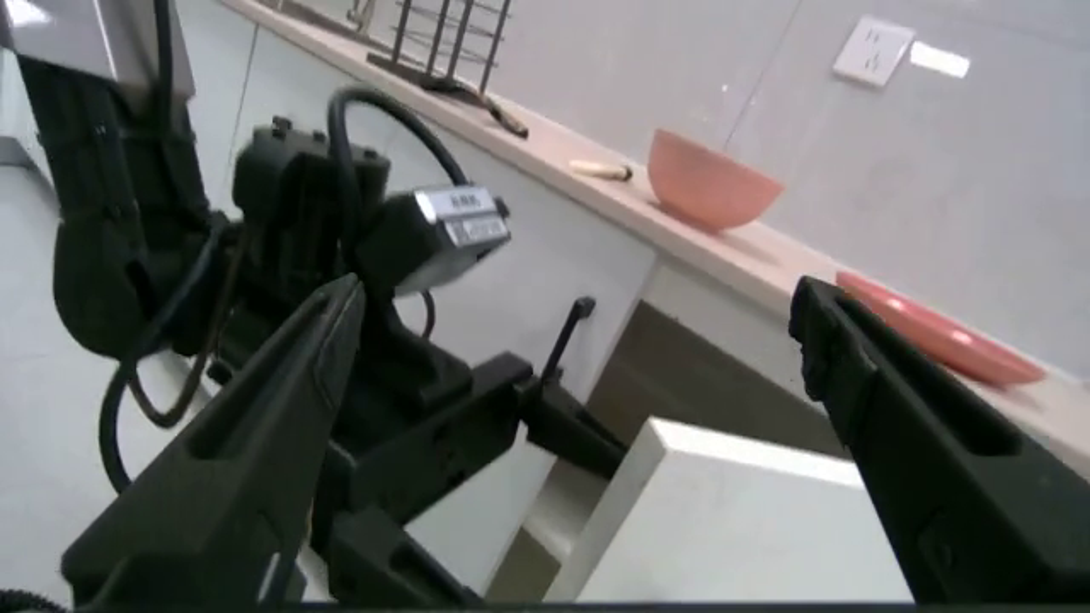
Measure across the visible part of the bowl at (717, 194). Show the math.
True size ~ 12.2 cm
Edges: (650, 162), (759, 215)
Apparent size = sqrt((759 - 650)**2 + (215 - 162)**2) = 121 px
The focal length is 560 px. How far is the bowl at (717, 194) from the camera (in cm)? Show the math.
Depth = focal length * true size / apparent size = 560 * 12.2 / 121 = 56.5 cm
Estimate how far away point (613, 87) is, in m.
1.160
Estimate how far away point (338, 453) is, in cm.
18.8
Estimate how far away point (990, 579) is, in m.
0.065
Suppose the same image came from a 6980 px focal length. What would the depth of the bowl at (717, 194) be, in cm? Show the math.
Depth = focal length * true size / apparent size = 6980 * 12.2 / 121 = 703.8 cm
